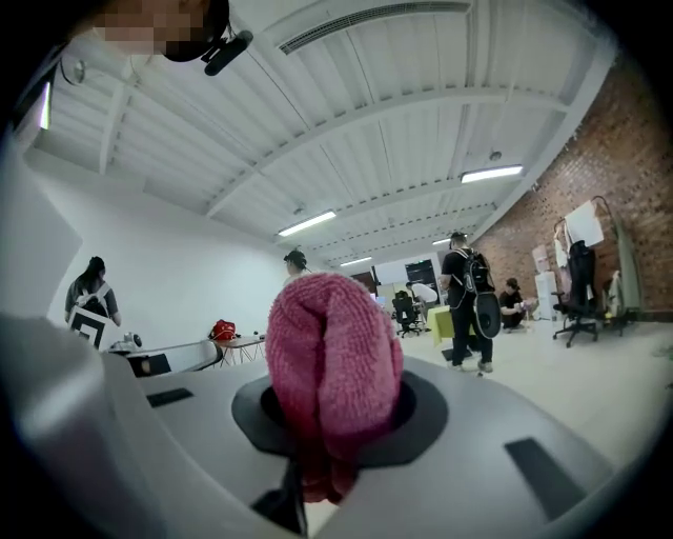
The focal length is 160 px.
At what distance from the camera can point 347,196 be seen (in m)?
2.722

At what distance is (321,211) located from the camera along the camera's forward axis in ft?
10.023

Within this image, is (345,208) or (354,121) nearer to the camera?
(354,121)

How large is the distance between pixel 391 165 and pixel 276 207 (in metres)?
2.101

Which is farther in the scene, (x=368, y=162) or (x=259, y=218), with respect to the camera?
(x=259, y=218)

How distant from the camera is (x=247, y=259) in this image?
289.4 cm

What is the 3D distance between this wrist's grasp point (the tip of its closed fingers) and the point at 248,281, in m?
3.244

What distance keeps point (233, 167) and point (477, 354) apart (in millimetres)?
4182

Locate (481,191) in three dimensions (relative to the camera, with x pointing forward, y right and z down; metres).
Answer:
(2.626, 3.122, -1.740)

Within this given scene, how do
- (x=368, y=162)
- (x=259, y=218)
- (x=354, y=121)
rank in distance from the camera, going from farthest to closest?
(x=259, y=218), (x=368, y=162), (x=354, y=121)

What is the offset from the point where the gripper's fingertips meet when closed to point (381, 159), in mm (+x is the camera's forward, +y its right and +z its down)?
(1843, 575, -1608)

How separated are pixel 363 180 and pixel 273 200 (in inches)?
60.97

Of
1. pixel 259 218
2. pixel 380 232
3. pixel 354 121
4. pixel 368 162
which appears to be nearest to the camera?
pixel 354 121

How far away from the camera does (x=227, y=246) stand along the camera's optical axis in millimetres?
2504

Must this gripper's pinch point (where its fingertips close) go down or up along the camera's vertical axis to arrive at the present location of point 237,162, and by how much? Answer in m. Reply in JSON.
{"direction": "up", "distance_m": 1.424}

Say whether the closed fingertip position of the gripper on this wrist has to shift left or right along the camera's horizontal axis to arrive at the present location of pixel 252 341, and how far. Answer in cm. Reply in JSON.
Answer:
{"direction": "left", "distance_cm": 105.6}

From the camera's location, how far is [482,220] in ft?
12.855

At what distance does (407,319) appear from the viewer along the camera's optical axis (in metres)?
3.642

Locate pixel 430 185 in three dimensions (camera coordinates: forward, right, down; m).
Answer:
(2.476, 1.636, -1.523)

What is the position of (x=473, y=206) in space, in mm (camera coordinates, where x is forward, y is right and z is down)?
(3272, 3475, -1630)

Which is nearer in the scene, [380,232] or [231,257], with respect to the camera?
[231,257]

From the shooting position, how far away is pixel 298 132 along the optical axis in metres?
1.425

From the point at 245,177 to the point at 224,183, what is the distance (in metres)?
0.447

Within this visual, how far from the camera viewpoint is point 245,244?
290.7 centimetres

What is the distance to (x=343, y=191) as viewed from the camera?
2.555 metres

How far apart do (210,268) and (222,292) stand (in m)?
0.422

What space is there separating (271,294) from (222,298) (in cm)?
116.2
